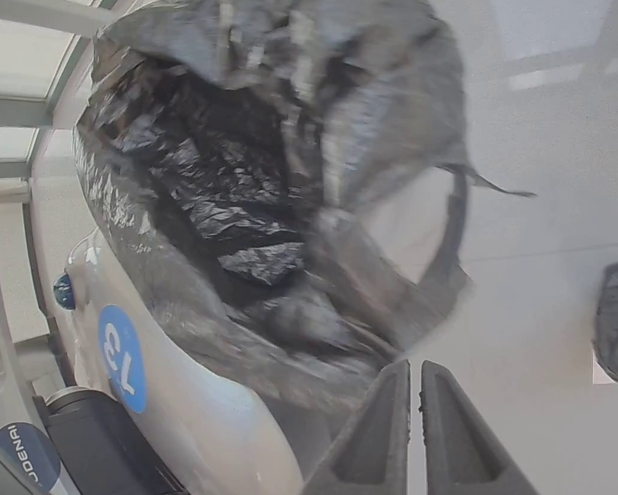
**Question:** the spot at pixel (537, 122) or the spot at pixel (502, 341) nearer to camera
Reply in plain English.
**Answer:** The spot at pixel (537, 122) is closer.

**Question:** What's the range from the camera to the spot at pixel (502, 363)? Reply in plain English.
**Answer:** Close to 29.9 centimeters.

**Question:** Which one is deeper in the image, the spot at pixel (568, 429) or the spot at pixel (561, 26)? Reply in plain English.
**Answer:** It's the spot at pixel (568, 429).

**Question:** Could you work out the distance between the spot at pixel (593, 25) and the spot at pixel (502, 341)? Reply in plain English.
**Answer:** Straight line: 35.6 centimeters.

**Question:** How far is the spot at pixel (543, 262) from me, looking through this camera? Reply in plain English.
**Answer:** Around 25.2 centimeters.

